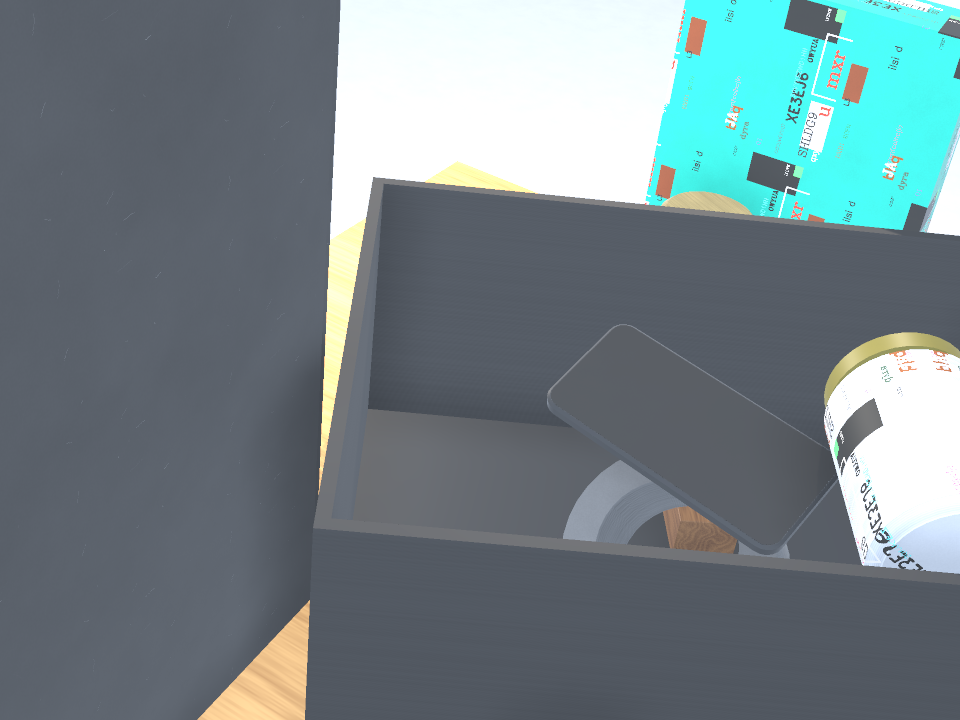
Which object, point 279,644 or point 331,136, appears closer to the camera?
point 331,136

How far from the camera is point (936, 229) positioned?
3.159 m

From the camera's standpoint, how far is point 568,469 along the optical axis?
2.802ft

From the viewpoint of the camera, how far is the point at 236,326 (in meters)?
0.568

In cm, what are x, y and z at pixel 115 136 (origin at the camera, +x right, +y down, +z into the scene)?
(-12.2, -7.5, 45.2)

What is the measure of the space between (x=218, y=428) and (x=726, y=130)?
0.470 meters

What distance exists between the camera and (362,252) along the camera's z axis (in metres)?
0.722

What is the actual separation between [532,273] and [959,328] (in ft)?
0.881

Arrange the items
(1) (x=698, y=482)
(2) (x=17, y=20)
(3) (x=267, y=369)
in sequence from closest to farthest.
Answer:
(2) (x=17, y=20)
(3) (x=267, y=369)
(1) (x=698, y=482)

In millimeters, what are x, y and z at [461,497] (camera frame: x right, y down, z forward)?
(-11, 84, 822)

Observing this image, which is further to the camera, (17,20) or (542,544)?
(542,544)

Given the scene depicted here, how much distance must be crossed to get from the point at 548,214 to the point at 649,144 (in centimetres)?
263.7

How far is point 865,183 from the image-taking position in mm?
884

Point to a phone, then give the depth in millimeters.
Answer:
(695, 438), 701 millimeters

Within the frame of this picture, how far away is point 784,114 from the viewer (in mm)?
889

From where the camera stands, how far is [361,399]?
2.483 feet

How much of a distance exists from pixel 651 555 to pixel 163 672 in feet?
0.772

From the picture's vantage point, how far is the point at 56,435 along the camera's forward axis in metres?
0.483
